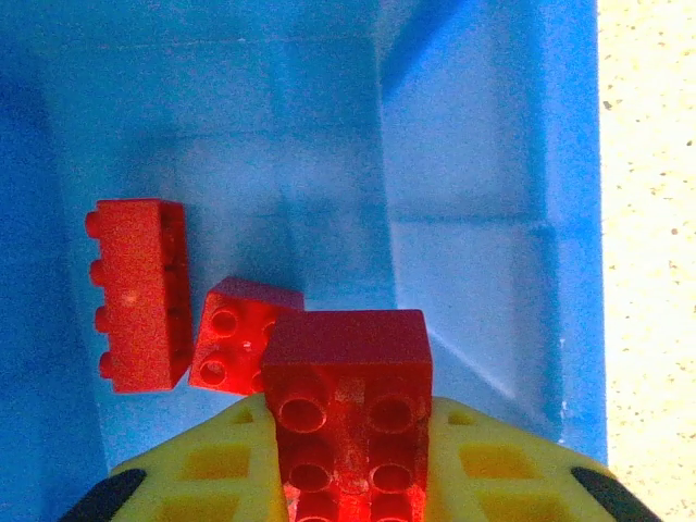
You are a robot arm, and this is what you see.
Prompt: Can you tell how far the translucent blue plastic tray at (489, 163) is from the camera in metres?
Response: Approximately 0.096 metres.

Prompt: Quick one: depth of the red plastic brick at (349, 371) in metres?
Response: Approximately 0.075 metres.

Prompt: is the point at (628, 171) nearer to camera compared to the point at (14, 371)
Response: No.

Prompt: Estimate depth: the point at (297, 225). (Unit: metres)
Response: Approximately 0.171 metres.

